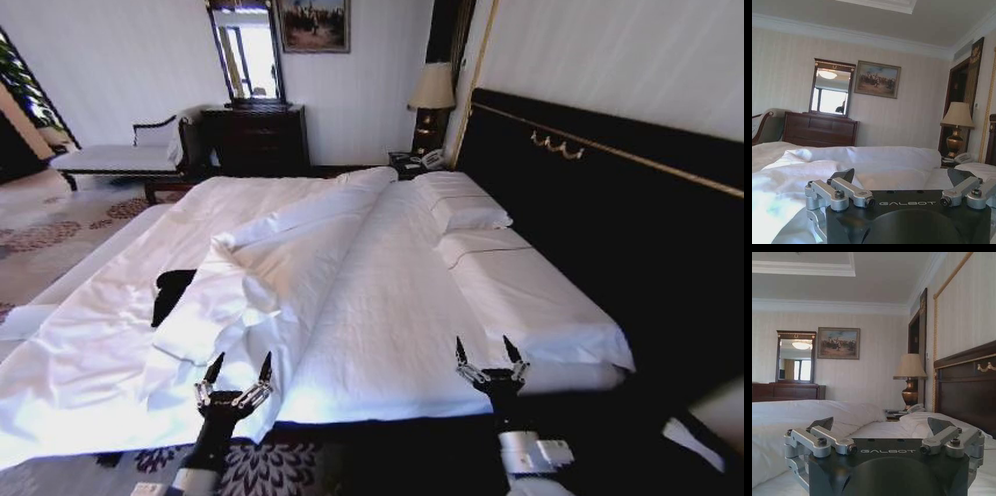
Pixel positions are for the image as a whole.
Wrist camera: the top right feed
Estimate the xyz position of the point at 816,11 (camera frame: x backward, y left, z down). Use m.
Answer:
(-3.224, 0.869, -1.694)

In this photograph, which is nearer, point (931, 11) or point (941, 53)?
point (931, 11)

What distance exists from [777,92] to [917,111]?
2.53 metres

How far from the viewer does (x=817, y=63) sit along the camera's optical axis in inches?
145.36

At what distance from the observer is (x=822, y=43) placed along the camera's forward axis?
3.77 meters

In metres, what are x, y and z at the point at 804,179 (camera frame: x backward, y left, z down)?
(-0.386, 0.126, 0.105)

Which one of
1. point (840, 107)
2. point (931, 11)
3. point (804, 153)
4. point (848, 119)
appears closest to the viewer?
point (804, 153)

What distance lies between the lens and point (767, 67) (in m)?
3.77

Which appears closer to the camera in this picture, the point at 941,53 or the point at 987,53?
the point at 987,53

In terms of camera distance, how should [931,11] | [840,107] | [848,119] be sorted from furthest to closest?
[840,107], [848,119], [931,11]

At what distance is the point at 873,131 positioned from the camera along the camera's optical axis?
3.79 metres

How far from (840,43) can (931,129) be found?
90.24 inches

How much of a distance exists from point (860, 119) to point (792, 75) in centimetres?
144.8

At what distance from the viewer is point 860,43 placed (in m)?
3.77

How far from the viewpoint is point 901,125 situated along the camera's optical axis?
149.18 inches

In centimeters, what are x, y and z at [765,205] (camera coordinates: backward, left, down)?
(-31.0, 15.8, 12.3)

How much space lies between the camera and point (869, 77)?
12.367 feet

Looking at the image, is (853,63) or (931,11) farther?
(853,63)

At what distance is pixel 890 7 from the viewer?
110.17 inches

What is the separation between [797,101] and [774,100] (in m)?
0.40

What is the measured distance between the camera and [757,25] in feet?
12.34

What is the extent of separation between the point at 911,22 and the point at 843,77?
4.848 feet

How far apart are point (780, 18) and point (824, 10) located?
41.45 inches
